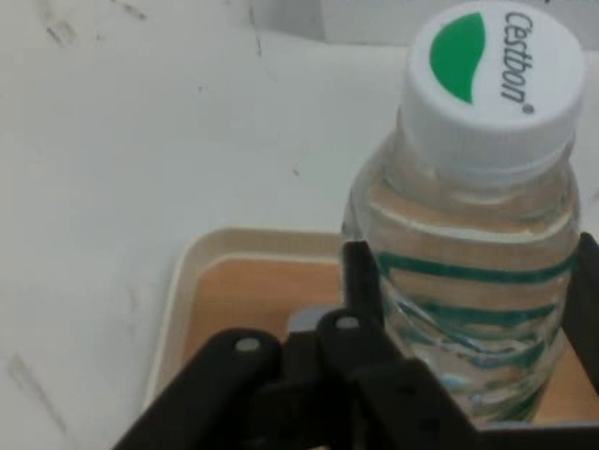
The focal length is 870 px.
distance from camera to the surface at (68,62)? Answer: Approximately 44.1 centimetres
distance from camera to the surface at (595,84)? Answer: Approximately 40.2 centimetres
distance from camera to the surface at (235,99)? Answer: Approximately 42.0 centimetres
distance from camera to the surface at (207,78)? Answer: Approximately 42.7 centimetres
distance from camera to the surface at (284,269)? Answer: Approximately 36.7 centimetres
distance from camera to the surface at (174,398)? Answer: Approximately 12.9 centimetres
